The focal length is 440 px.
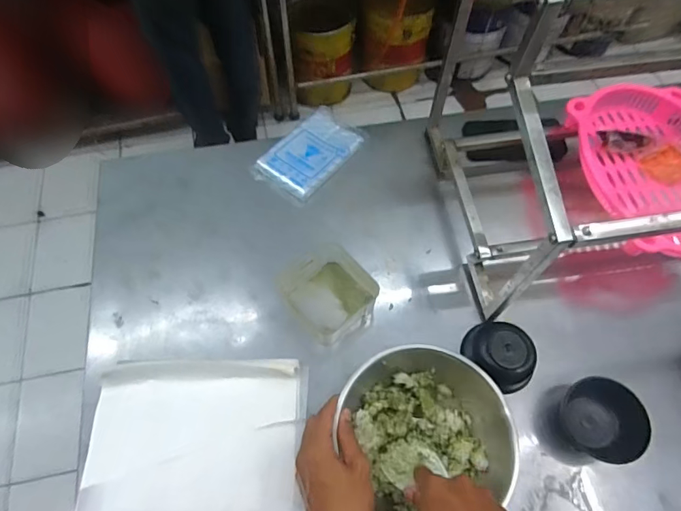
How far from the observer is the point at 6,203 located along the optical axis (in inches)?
70.00

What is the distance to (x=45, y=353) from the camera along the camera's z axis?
4.812 ft

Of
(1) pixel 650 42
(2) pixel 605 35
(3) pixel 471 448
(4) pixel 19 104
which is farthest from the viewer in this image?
(1) pixel 650 42

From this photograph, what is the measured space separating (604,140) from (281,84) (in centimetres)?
128.5

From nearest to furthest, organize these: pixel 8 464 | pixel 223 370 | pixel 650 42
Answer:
pixel 223 370 < pixel 8 464 < pixel 650 42

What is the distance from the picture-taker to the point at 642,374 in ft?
1.877

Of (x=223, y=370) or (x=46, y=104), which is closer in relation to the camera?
(x=223, y=370)

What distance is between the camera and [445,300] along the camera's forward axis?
0.623 meters

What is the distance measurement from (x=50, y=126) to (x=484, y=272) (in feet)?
6.082

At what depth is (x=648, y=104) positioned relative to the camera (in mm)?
680

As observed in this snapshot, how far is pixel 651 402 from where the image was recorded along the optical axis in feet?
1.839

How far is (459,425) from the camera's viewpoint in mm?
513

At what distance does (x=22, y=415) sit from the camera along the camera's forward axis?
54.05 inches

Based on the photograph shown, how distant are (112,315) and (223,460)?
245 mm

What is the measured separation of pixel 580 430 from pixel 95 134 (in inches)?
74.67

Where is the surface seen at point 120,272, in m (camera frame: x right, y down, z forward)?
(-0.307, 0.024, 0.610)

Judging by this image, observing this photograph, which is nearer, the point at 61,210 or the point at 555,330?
the point at 555,330

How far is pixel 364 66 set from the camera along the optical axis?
1.899 metres

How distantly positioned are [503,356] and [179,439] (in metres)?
0.407

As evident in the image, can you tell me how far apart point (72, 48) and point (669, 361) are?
199.7 centimetres

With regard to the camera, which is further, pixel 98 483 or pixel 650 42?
pixel 650 42

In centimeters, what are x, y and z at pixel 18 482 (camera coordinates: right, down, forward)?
(-97.6, 68.8, 131.9)

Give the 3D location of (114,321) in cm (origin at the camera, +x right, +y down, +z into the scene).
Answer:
(-30.5, 8.9, 58.9)
